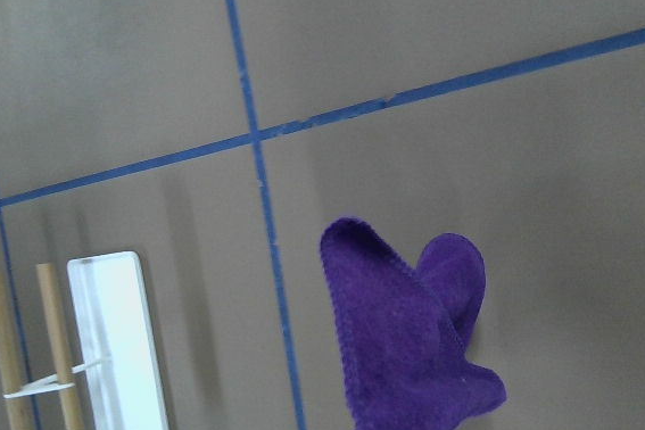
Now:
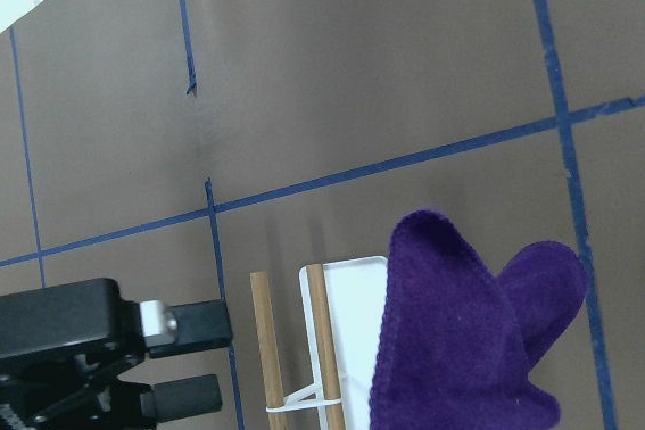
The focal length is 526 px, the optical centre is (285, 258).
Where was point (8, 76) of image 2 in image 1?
out of view
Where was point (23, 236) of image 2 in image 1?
out of view
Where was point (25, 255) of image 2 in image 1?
out of view
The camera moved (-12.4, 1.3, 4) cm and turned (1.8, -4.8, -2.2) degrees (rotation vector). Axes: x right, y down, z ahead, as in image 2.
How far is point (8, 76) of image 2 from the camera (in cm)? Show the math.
Same point in image 1: out of view, so can't triangulate
Depth ≈ 92.9 cm
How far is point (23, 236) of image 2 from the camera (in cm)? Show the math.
Same point in image 1: out of view, so can't triangulate
Depth ≈ 93.0 cm
